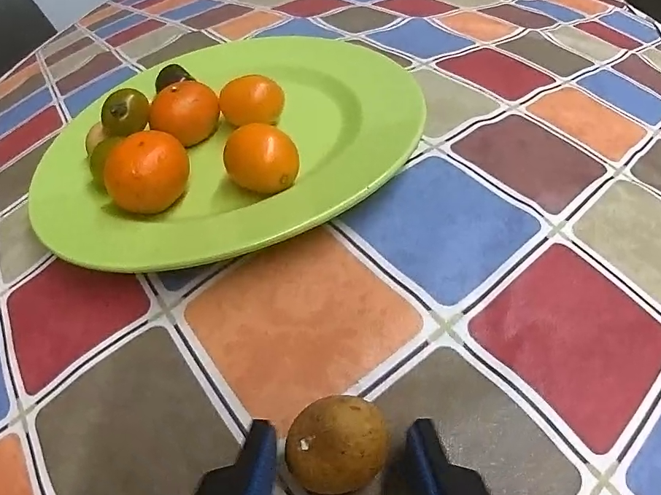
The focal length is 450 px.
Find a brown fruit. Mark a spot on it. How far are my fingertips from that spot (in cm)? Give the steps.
Where the fingertips would meet: pixel (344, 434), depth ≈ 12.9 cm
Brown fruit: pixel (336, 445), depth ≈ 10.8 cm
Ahead = object depth − fingertip depth = 10.8 − 12.9 = -2.1 cm
Right of the fingertips ≈ -0.2 cm
Down from the fingertips ≈ -0.3 cm
Total distance = √(ahead² + right² + down²) = √((-2.1)² + (-0.2)² + (-0.3)²) = 2.1 cm
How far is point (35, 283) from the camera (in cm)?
18.1
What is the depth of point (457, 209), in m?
0.19
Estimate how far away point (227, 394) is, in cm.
14.4
